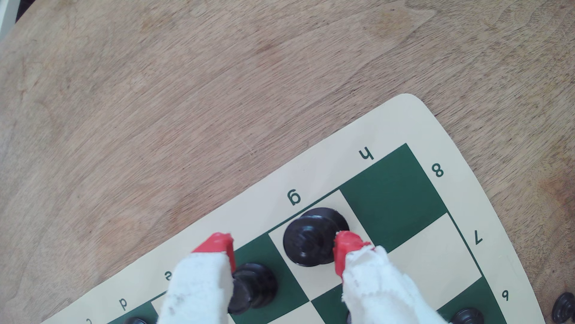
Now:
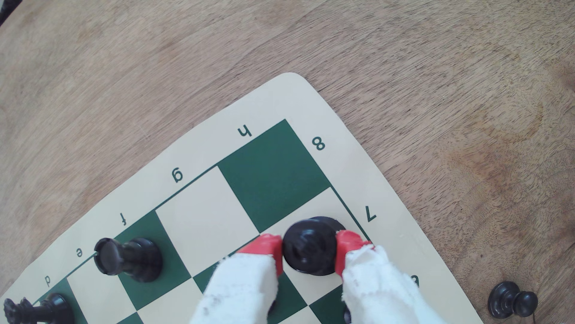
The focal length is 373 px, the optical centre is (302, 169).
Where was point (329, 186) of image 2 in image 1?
[446, 212]
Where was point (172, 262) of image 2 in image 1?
[287, 286]
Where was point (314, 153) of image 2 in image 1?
[433, 180]
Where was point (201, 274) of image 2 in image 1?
[320, 298]
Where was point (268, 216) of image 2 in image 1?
[390, 241]
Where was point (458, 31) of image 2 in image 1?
[545, 61]
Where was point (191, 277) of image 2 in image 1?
[309, 301]
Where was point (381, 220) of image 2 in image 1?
[486, 243]
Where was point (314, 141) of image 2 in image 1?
[434, 168]
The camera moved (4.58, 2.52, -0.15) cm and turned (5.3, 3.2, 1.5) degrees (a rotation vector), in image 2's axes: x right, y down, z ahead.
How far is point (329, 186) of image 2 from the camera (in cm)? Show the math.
Same point in image 1: (446, 212)
Lens distortion: too large to triangulate
Estimated depth ~ 15.9 cm
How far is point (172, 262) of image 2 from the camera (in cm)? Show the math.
Same point in image 1: (287, 286)
Lens distortion: too large to triangulate
Estimated depth ~ 15.5 cm
